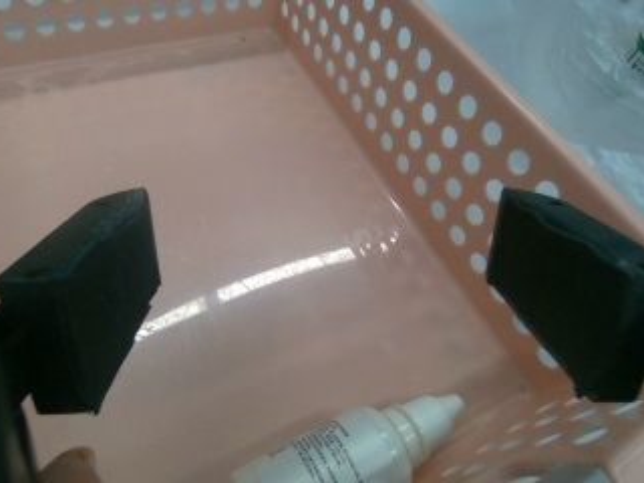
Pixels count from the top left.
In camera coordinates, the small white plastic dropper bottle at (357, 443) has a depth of 0.13 m.
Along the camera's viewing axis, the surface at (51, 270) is 0.07 m out.
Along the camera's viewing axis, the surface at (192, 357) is 0.17 m out.
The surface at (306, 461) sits 0.13 m from the camera.
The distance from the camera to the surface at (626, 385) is 0.07 m.
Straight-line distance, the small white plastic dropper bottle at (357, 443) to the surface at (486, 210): 0.10 m.
